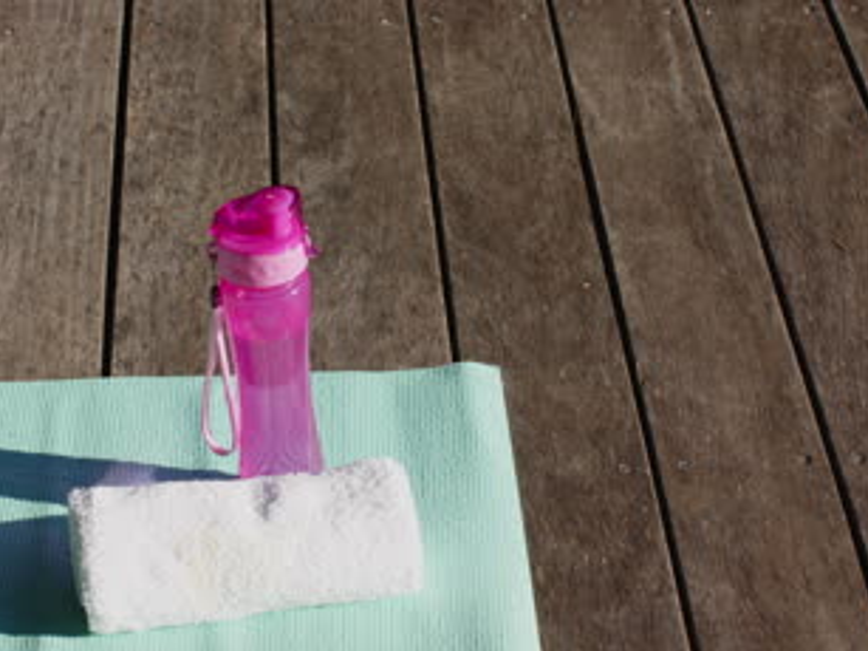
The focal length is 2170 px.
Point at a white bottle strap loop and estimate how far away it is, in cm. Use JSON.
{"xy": [227, 380], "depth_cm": 177.4}
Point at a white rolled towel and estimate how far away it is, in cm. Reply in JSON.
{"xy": [244, 544], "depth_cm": 165.3}
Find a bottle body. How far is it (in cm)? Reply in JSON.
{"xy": [272, 377], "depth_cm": 173.0}
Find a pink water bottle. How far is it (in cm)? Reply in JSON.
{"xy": [264, 332], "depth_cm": 167.8}
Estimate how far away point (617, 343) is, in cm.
209.5
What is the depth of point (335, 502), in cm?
167.7
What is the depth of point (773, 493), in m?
1.962
